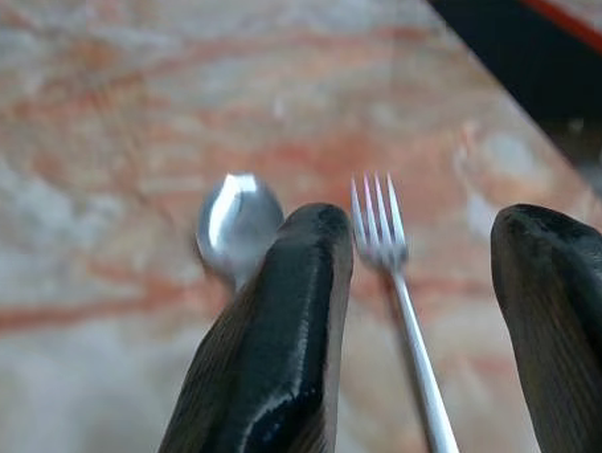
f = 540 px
measured distance the surface at (105, 188) to the surface at (106, 395):
0.139 m
shallower of the surface at (106, 395) and the surface at (252, 68):
the surface at (106, 395)
closest to lens, the surface at (105, 322) or the surface at (306, 220):
the surface at (306, 220)
true distance the surface at (451, 123) to the surface at (306, 220):
0.282 m
